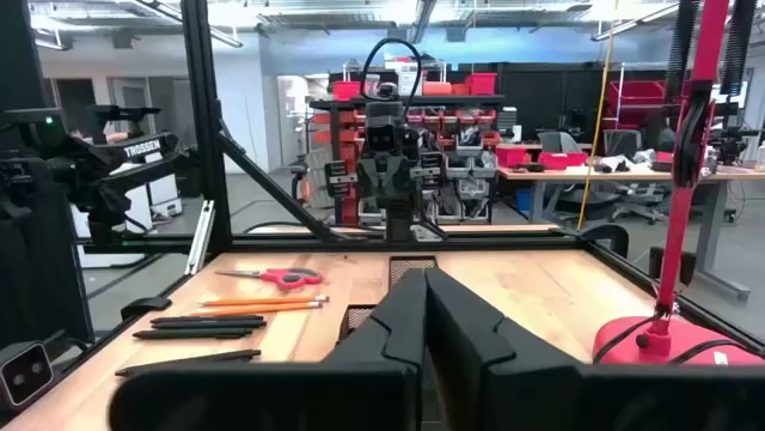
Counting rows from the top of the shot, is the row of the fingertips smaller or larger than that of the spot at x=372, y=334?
smaller
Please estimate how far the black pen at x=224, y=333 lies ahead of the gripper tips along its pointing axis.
293 mm
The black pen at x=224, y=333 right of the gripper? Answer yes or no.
no
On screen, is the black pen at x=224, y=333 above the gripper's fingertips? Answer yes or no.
no
